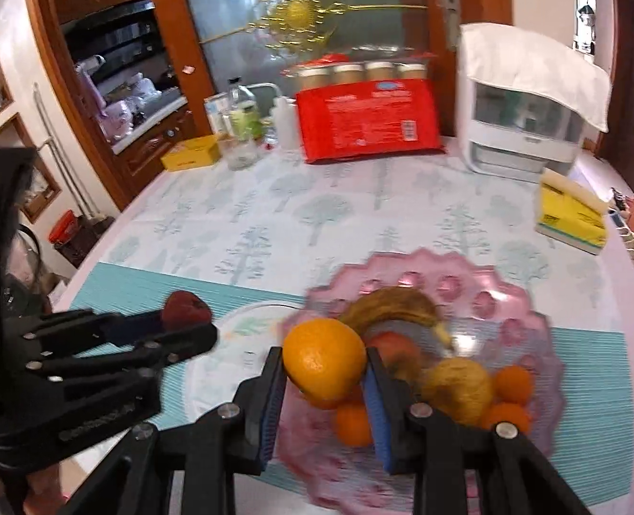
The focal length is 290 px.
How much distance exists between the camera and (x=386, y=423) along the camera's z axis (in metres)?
0.071

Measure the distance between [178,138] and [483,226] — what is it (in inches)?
71.06

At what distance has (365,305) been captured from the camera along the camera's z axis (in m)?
0.269

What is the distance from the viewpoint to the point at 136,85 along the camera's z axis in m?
1.331

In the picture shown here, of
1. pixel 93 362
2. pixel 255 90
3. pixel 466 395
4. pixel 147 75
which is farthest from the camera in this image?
pixel 147 75

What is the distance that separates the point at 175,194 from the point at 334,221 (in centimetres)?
42.4

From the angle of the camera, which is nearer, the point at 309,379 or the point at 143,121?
the point at 309,379

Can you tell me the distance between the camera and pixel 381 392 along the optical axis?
0.085 m

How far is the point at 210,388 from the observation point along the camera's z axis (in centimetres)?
30.3

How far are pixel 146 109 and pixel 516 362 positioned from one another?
6.331 ft

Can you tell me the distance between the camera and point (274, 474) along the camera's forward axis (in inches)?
8.94

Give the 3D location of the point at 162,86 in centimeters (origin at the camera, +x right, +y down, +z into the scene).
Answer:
(-112.8, -127.3, 164.4)

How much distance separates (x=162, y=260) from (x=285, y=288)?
0.260m

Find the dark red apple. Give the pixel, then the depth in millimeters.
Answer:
[185,309], 156 millimeters

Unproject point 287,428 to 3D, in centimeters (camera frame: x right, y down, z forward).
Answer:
(-2.4, 13.7, 20.6)

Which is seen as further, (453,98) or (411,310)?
(453,98)

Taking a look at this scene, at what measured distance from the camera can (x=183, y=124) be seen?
160.8 centimetres

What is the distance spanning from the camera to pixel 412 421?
0.069m
